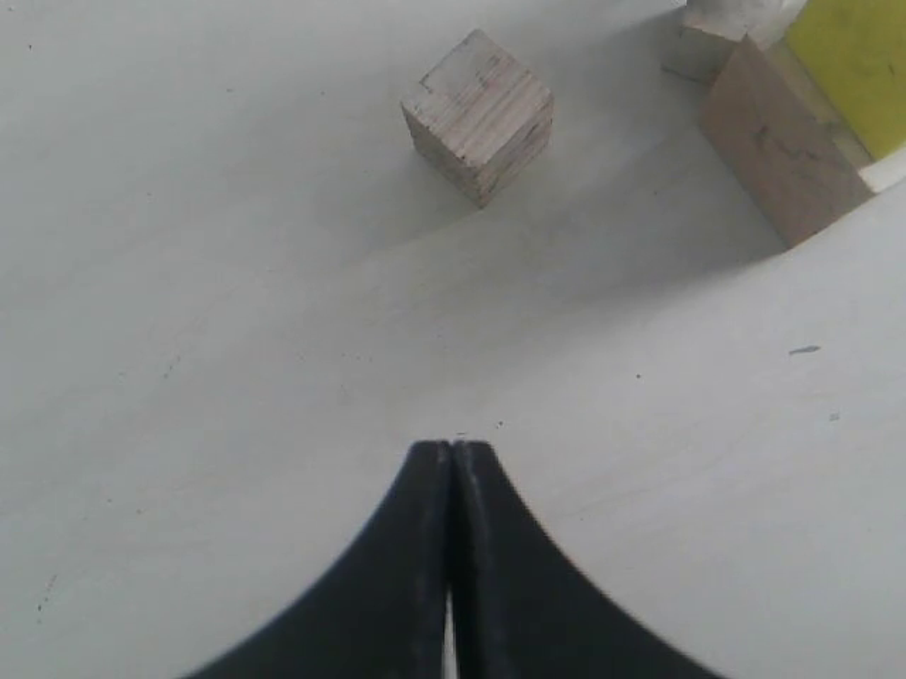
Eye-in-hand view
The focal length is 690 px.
Placing a thin print of this photo face up on a lightbox and looking down, which side would the bright yellow cube at (847, 41) appear on: right or left?
right
Sweeping a vertical line from the image's left edge toward its right, would it reach the bright yellow cube at (847, 41) before the smallest tan cube at (479, 116)?
no
